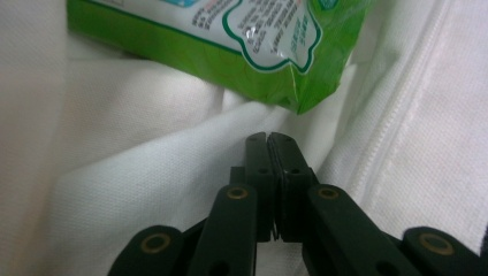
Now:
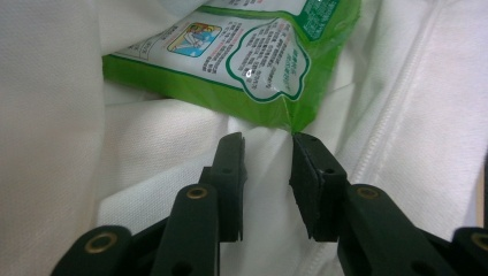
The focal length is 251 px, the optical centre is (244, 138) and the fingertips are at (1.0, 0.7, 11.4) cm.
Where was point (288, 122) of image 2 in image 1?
[294, 98]
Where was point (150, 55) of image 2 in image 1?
[125, 0]
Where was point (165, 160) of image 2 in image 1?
[143, 133]
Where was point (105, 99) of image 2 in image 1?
[67, 48]
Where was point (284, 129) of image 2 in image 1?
[287, 107]
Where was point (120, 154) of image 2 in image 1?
[85, 122]
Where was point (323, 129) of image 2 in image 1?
[329, 110]
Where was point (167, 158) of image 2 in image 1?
[146, 130]
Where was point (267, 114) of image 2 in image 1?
[268, 87]
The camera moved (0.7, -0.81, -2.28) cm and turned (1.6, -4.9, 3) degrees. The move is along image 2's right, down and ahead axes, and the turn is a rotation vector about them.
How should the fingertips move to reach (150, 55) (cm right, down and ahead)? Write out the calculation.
Match in image 1: (125, 0)
Lens distortion: small
Without the rotation = (125, 0) rotated by (-1.6, 4.9, -3) degrees = (145, 19)
Disparity in y = 19 - 55 = -36 px
Pixels from centre = 19 - 138 = -119 px
Depth = (focal length * move down - pixels from centre * move ahead) / disparity = (251 * (-0.81) - (-119) * (-2.28)) / (-36) = (-203.31 - 271.32) / (-36) = -474.63 / (-36) = 13.2 cm
Right of the camera = (x - centre x) * depth / focal length = (150 - 244) * 13.2 / 251 = -4.9 cm
Down from the camera = (y - centre y) * depth / focal length = (55 - 138) * 13.2 / 251 = -4.4 cm
From the fingertips = (right, down, depth) - fingertips = (-4.9, -4.4, 13.2) - (1.0, 0.7, 11.4) = (-5.9, -5.1, 1.8) cm
Between the fingers? no
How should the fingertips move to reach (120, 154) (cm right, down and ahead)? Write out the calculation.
Match in image 1: (85, 122)
Lens distortion: small
Without the rotation = (85, 122) rotated by (-1.6, 4.9, -3) degrees = (113, 137)
Disparity in y = 137 - 154 = -17 px
Pixels from centre = 137 - 138 = -1 px
Depth = (focal length * move down - pixels from centre * move ahead) / disparity = (251 * (-0.81) - (-1) * (-2.28)) / (-17) = (-203.31 - 2.28) / (-17) = -205.59 / (-17) = 12.1 cm
Right of the camera = (x - centre x) * depth / focal length = (120 - 244) * 12.1 / 251 = -6.0 cm
Down from the camera = (y - centre y) * depth / focal length = (154 - 138) * 12.1 / 251 = 0.8 cm
From the fingertips = (right, down, depth) - fingertips = (-6.0, 0.8, 12.1) - (1.0, 0.7, 11.4) = (-7.0, 0.1, 0.7) cm
Between the fingers? no
